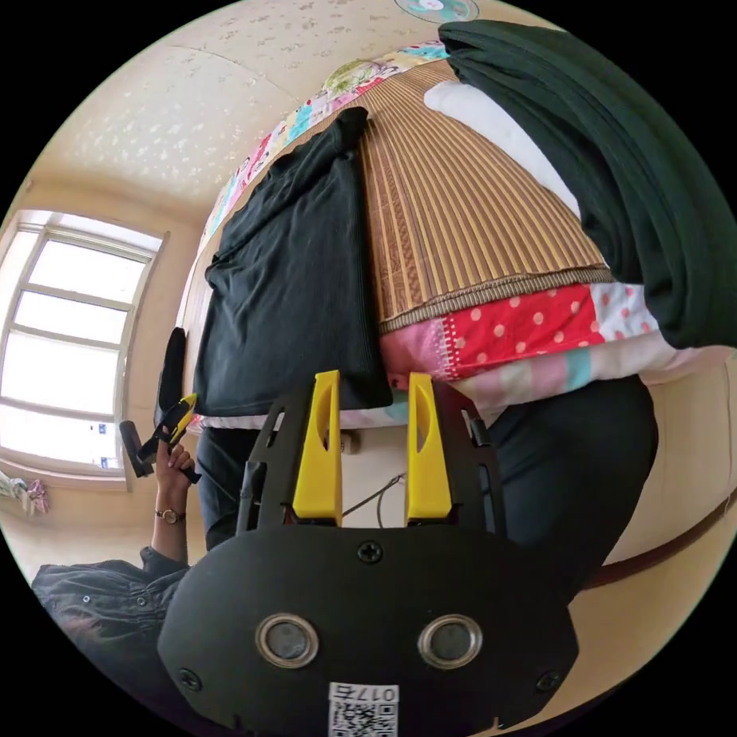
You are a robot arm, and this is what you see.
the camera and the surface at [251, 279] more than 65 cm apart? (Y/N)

N

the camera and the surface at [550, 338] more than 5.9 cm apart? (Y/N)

Y

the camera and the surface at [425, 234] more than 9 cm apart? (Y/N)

Y

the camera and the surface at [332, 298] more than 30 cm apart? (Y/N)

N

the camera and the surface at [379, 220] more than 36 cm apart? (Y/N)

N

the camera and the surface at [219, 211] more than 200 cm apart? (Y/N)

N

